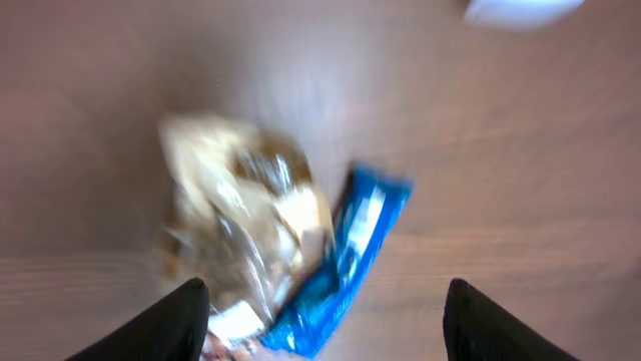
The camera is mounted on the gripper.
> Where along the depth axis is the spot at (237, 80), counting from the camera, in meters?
approx. 0.253 meters
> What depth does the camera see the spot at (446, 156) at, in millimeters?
approx. 306 millimeters
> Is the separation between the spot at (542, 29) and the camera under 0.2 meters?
no
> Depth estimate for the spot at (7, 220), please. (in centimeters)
approx. 23.7 centimeters
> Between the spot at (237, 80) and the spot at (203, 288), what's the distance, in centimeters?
approx. 19.5 centimeters
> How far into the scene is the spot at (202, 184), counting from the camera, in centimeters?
approx. 21.1 centimeters
